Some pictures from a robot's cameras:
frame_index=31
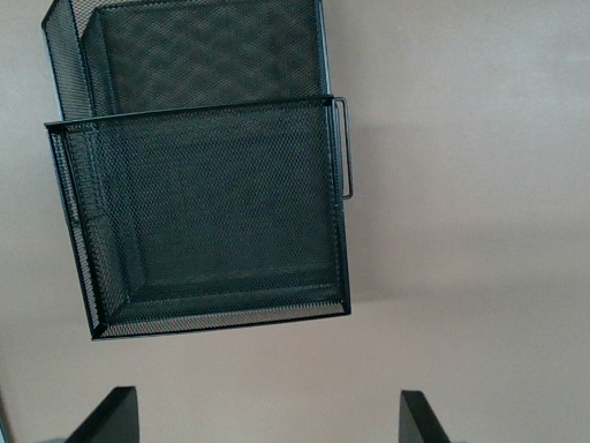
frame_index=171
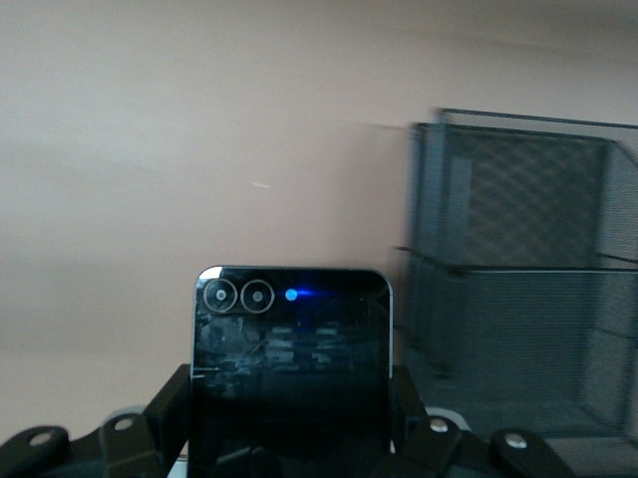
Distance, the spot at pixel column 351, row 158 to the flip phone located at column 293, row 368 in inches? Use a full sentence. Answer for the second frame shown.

Going straight from the spot at pixel column 351, row 158 to the flip phone located at column 293, row 368 covers 11.9 inches.

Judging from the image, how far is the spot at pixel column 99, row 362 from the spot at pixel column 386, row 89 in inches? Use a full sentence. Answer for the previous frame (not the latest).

The estimated distance from the spot at pixel column 386, row 89 to the spot at pixel column 99, row 362 is 19.7 inches.

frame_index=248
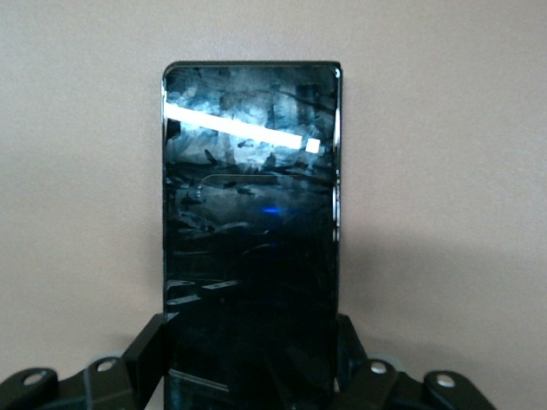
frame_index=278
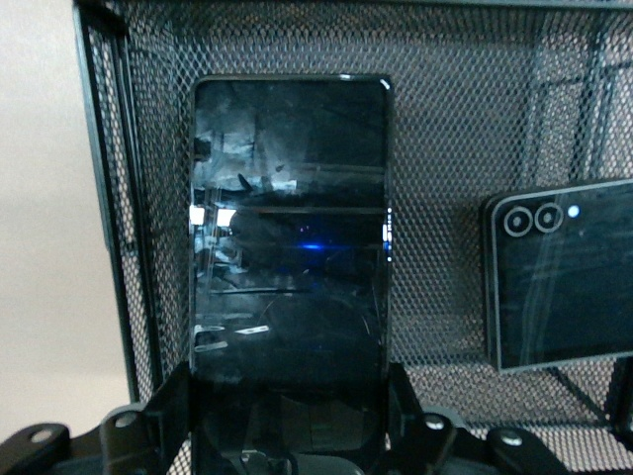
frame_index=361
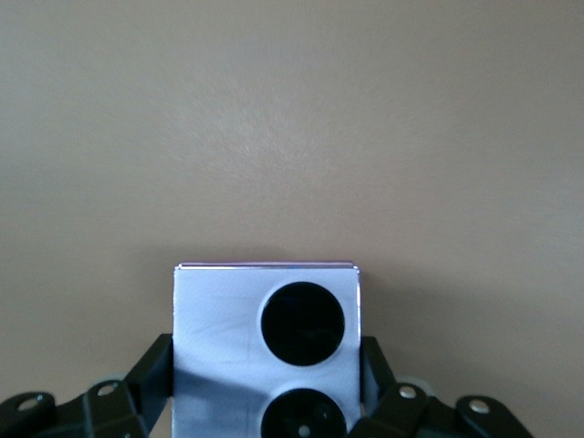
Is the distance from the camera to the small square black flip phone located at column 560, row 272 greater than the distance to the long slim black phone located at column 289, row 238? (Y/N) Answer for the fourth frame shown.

Y

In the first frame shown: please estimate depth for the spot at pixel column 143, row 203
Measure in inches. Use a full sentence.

The scene depth at the spot at pixel column 143, row 203 is 21.0 inches.

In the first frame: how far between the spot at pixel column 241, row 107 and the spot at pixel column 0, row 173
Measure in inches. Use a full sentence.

Going straight from the spot at pixel column 241, row 107 to the spot at pixel column 0, row 173 covers 13.6 inches.

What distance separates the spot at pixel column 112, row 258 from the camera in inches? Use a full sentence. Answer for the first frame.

The distance from the camera to the spot at pixel column 112, row 258 is 18.4 inches.

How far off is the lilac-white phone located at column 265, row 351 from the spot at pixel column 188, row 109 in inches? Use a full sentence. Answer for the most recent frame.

A straight line from the spot at pixel column 188, row 109 to the lilac-white phone located at column 265, row 351 would be 4.9 inches long.

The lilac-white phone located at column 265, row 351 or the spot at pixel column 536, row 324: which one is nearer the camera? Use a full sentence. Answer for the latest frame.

Between the lilac-white phone located at column 265, row 351 and the spot at pixel column 536, row 324, the one that comes first in depth is the lilac-white phone located at column 265, row 351.

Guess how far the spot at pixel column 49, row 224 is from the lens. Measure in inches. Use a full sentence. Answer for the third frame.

The spot at pixel column 49, row 224 appears at a camera distance of 5.8 inches.

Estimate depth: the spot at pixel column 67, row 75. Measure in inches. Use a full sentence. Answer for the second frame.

The distance from the camera to the spot at pixel column 67, row 75 comes out to 14.5 inches.

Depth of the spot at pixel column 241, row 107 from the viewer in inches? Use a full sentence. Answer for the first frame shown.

The depth of the spot at pixel column 241, row 107 is 15.1 inches.

